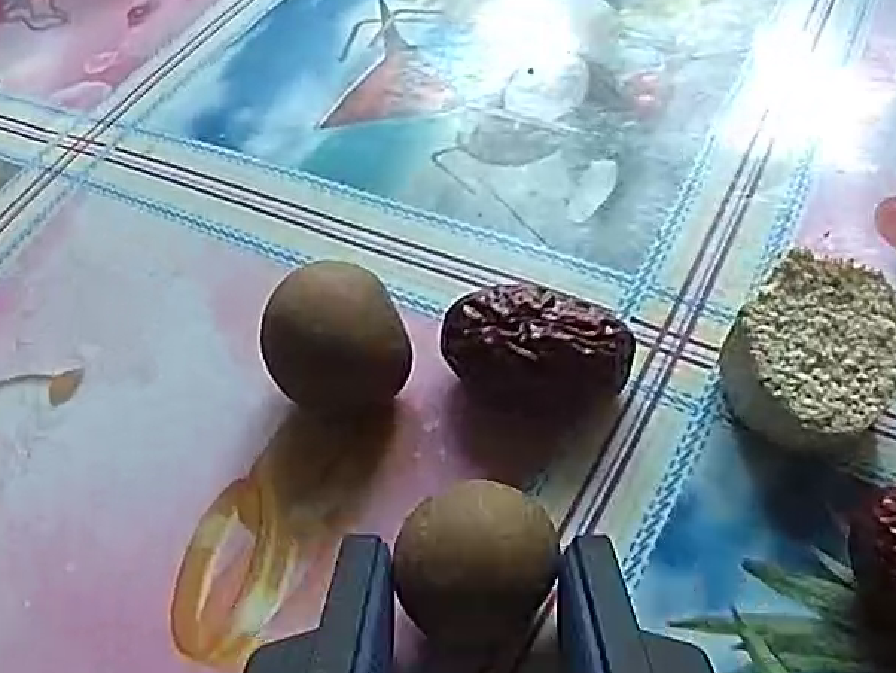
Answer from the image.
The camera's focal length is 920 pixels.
Q: gripper aperture needed for the longan at [475, 563]? Roughly is fine.
A: 21 mm
Q: Find the depth of the longan at [475, 563]. Roughly is fine.
A: 114 mm
